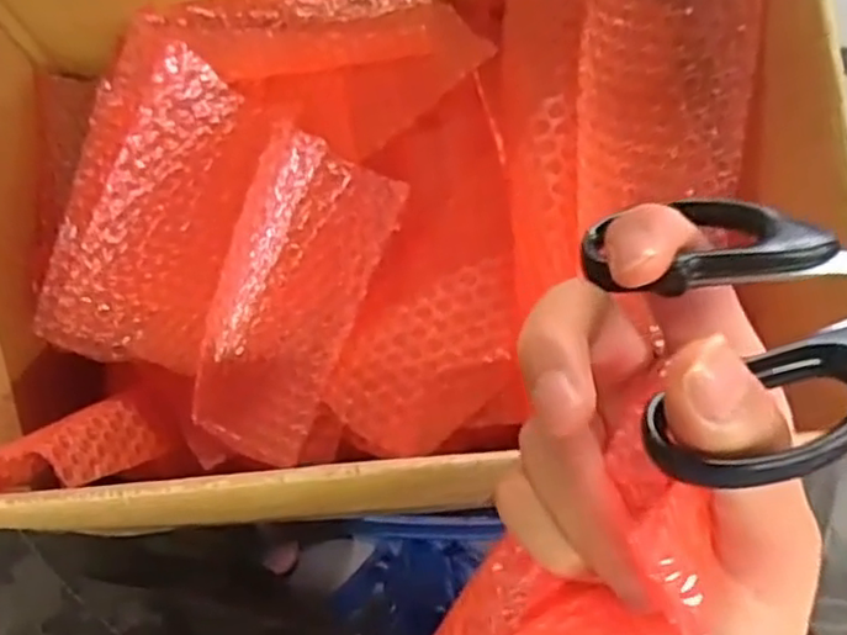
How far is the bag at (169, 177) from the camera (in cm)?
43.8
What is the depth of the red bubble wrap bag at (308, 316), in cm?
41.3
